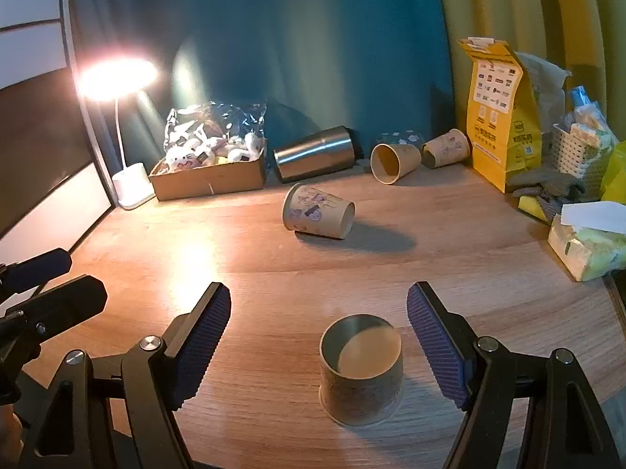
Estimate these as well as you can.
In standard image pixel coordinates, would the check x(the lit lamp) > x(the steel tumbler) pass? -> No.
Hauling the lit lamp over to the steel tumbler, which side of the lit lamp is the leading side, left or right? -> Right.
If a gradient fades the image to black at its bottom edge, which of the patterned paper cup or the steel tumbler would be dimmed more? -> The patterned paper cup.
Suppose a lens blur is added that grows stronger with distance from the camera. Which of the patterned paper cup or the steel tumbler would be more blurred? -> The steel tumbler.
